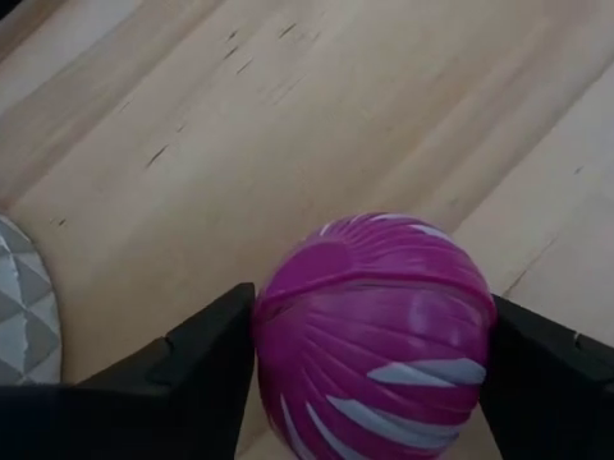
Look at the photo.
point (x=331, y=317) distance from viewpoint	8 centimetres
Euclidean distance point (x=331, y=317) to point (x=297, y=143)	7 centimetres
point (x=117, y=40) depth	15 centimetres
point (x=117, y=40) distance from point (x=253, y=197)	8 centimetres
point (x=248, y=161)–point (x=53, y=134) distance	7 centimetres
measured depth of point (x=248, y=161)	13 centimetres
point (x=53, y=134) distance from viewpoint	15 centimetres
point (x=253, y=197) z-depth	13 centimetres
